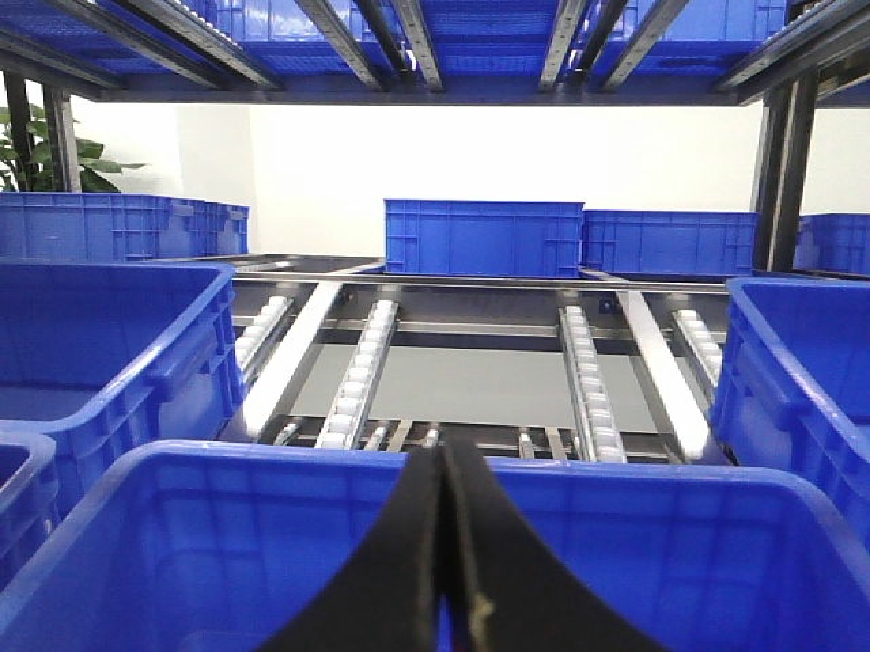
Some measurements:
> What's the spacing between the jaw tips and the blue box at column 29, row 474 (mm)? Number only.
396
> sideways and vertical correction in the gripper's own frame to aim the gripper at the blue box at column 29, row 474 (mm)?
left by 252, down by 170
